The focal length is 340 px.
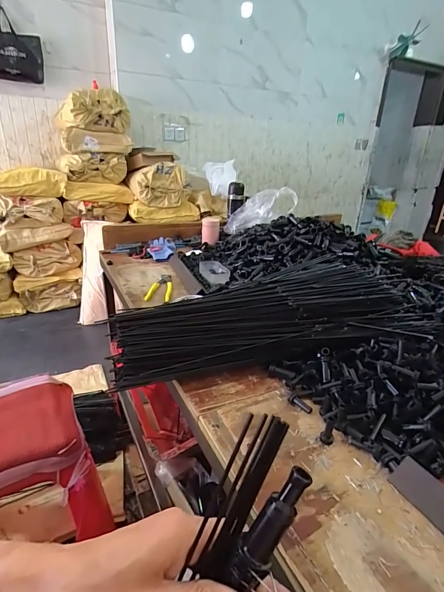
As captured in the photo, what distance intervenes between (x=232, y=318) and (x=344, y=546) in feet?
1.14

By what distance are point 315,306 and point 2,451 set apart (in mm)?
728

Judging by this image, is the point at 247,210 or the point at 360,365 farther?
the point at 247,210

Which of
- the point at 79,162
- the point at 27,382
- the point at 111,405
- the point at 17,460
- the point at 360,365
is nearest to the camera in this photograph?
the point at 360,365

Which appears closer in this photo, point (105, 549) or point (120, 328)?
point (105, 549)

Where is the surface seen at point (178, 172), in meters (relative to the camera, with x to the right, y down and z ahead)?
(-0.271, -0.761, 2.103)

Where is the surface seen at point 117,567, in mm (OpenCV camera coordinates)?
(-63, 162, 203)

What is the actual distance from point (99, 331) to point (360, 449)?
6.066 ft

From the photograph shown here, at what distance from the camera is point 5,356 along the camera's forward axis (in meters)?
1.83

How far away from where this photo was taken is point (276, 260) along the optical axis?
3.029 feet

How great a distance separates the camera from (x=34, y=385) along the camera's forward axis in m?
0.93

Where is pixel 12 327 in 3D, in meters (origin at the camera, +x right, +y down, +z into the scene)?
(-1.234, 0.185, 2.001)

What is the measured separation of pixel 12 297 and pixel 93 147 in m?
1.04

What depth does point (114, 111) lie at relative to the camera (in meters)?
1.95

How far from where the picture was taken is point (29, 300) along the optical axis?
213.4 cm

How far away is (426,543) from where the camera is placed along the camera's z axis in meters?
0.34

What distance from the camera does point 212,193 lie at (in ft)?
7.10

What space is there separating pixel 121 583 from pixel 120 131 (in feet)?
7.36

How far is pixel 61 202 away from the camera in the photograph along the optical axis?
2.08m

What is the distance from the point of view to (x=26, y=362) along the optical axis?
182.8 centimetres

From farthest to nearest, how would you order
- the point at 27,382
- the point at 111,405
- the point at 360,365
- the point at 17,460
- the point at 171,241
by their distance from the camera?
the point at 111,405 → the point at 171,241 → the point at 27,382 → the point at 17,460 → the point at 360,365

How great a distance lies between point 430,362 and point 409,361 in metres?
0.03

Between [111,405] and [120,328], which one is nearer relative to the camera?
[120,328]
